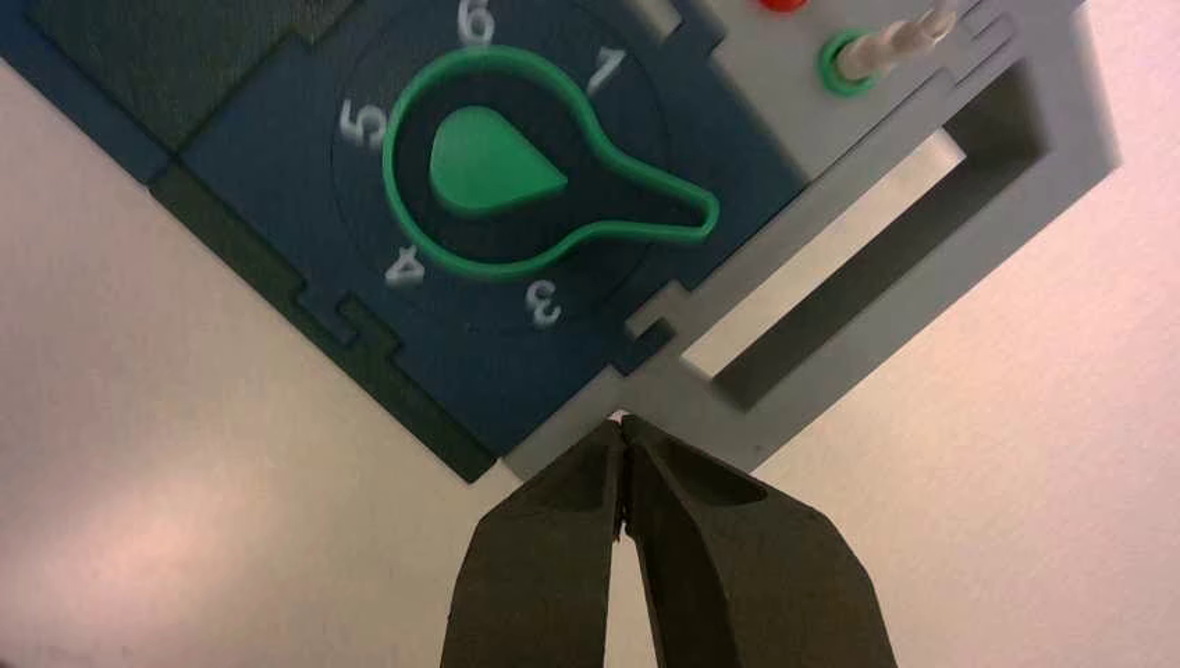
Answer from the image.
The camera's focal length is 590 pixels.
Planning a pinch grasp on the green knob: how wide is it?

24 mm.

